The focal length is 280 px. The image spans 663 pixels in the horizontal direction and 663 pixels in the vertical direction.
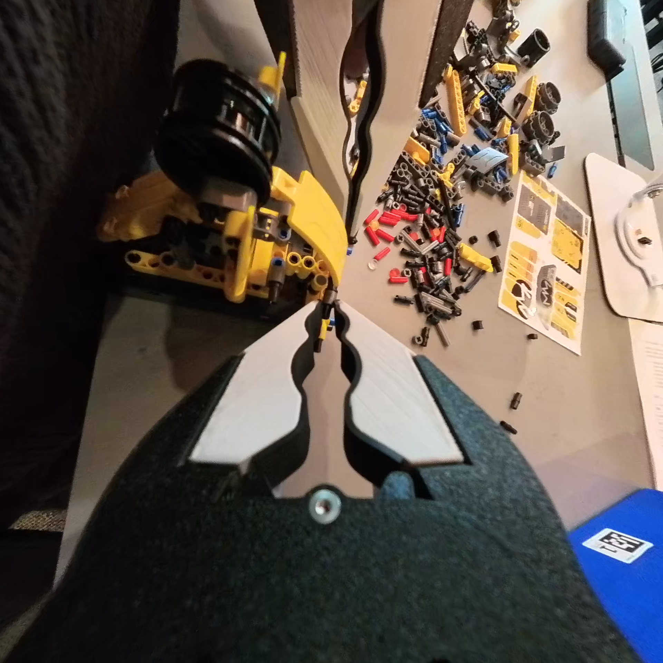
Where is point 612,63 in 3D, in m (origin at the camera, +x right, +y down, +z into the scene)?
(0.428, -0.408, 0.423)

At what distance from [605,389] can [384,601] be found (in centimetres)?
40.6

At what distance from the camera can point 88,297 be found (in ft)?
0.42

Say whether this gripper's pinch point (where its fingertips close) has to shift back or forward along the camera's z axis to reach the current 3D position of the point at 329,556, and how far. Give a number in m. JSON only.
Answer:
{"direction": "back", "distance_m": 0.107}

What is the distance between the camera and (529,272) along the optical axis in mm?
294

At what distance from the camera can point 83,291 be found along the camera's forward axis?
0.401 feet

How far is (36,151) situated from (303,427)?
3.80 inches

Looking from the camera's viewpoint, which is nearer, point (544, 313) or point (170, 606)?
point (170, 606)

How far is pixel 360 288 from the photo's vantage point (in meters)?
0.21

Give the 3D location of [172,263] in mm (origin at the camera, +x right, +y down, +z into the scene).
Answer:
(-75, -32, 131)

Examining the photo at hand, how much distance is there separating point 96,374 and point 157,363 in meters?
0.03

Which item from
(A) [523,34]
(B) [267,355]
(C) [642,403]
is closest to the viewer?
(B) [267,355]

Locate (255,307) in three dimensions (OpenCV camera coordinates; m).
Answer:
(-0.045, -0.014, 0.165)

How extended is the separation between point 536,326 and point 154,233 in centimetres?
33.3

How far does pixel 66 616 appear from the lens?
4.3 cm

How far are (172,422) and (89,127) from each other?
101 mm

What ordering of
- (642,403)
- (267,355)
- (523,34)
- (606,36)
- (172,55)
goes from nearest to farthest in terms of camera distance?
(267,355) < (172,55) < (642,403) < (523,34) < (606,36)

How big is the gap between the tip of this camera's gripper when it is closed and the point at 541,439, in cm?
25.5

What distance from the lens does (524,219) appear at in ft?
1.00

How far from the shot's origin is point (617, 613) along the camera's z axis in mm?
170

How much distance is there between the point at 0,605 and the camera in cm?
17.5

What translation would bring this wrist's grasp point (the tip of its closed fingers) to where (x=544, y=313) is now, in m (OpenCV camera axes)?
(0.223, -0.005, 0.139)

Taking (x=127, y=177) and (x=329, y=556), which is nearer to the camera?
(x=329, y=556)

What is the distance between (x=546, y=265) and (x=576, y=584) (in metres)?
0.35

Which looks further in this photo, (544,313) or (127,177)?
(544,313)

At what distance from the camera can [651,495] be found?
29.0 centimetres

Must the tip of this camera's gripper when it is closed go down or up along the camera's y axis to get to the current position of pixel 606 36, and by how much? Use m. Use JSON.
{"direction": "up", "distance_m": 0.416}
